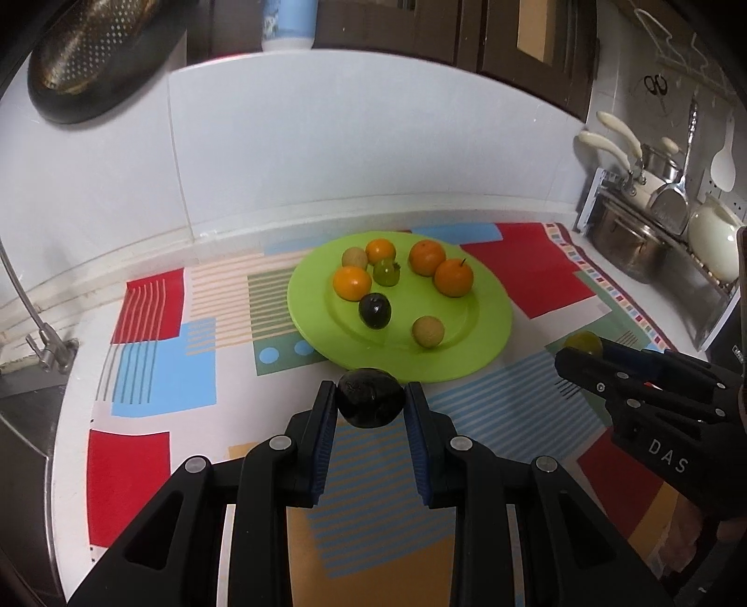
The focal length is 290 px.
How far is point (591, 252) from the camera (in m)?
0.437
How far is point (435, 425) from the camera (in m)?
0.091
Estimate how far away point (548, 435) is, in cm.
18.1
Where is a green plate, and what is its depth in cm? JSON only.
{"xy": [490, 327], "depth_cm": 24.4}
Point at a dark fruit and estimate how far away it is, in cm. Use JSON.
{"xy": [371, 397], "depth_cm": 11.0}
